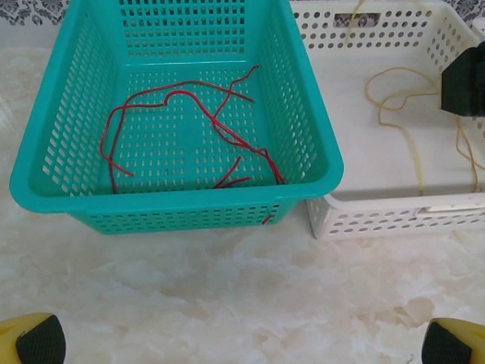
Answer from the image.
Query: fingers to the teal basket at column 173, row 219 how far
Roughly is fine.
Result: 10 inches
